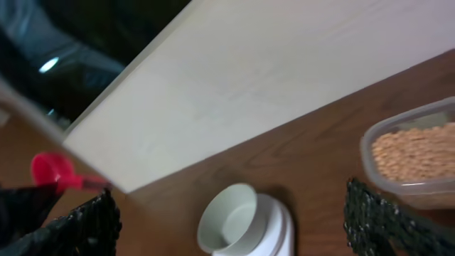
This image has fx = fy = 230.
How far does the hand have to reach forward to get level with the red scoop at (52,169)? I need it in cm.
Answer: 19.8
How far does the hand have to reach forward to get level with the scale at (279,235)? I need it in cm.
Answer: 17.3
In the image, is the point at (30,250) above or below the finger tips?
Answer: below
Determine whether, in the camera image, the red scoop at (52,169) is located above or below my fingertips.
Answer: above
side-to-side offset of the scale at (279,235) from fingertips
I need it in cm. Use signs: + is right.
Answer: 7.9
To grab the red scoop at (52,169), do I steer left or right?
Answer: left
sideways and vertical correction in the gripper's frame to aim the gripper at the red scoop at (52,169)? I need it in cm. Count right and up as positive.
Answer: (-24.8, -12.0)
